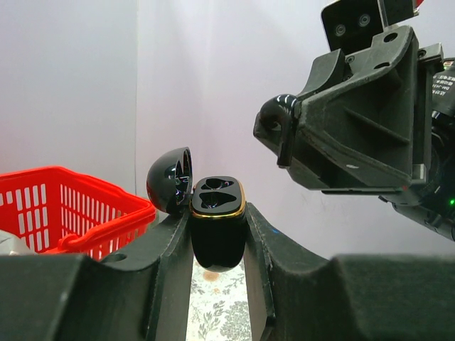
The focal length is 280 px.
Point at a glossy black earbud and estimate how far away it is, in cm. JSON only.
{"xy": [169, 177], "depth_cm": 11.8}
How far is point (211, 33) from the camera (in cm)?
70.5
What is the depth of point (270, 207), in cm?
73.1
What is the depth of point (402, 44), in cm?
15.6
